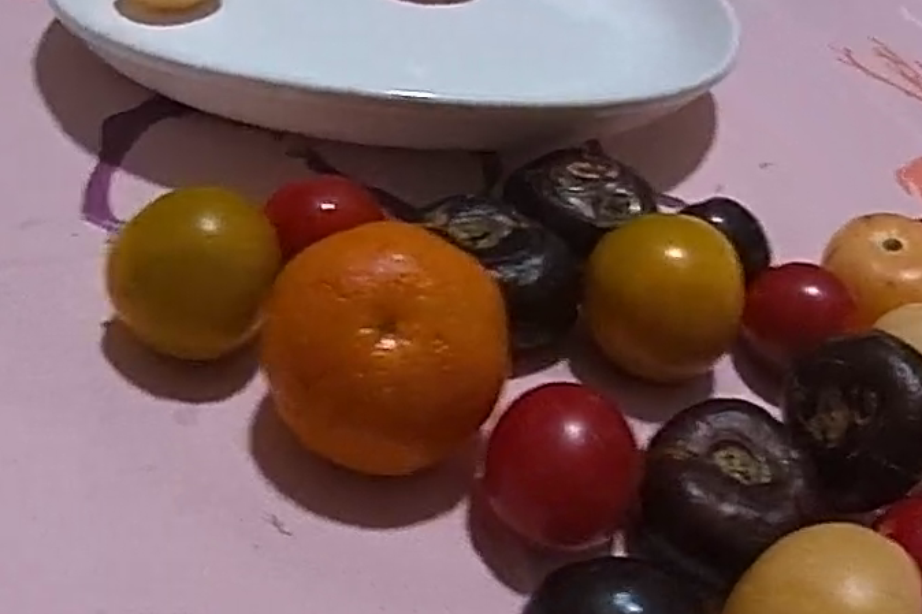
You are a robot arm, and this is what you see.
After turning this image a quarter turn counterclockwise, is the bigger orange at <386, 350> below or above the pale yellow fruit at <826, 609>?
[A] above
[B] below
B
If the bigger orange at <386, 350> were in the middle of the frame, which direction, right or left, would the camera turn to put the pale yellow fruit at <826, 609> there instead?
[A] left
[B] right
B
